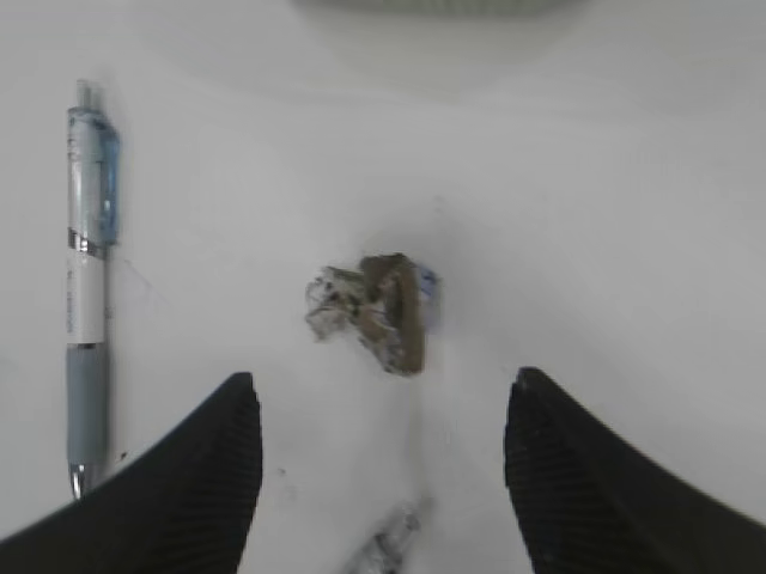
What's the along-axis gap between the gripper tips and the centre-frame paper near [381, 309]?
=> 0.048 m
